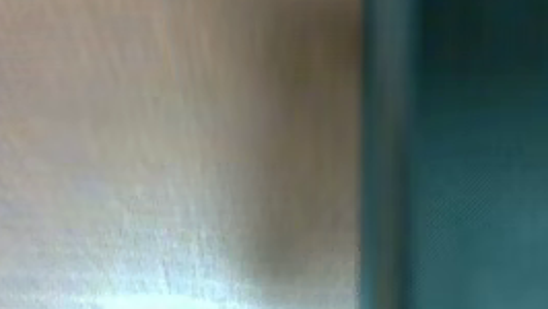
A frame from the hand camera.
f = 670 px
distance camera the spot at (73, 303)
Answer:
Close to 18.1cm.
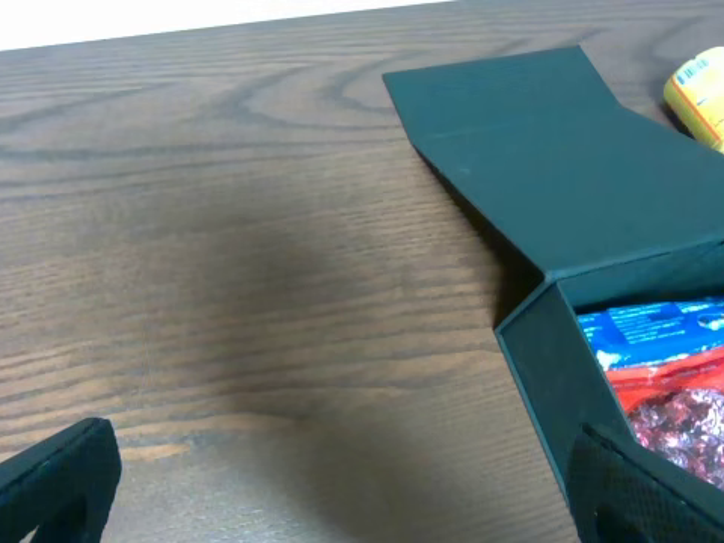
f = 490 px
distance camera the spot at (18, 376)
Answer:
Close to 28.0cm.
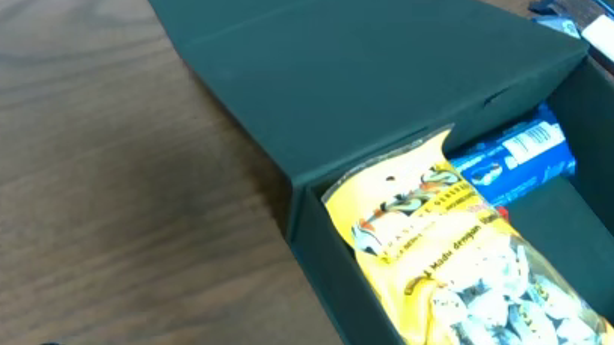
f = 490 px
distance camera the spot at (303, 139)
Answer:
Close to 26.1cm.
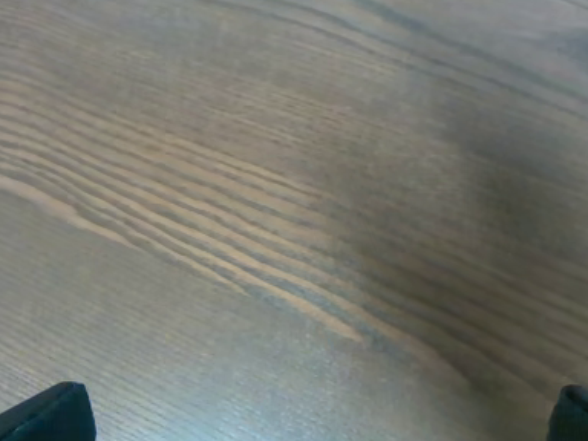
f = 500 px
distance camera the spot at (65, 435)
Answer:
Close to 8.8cm.
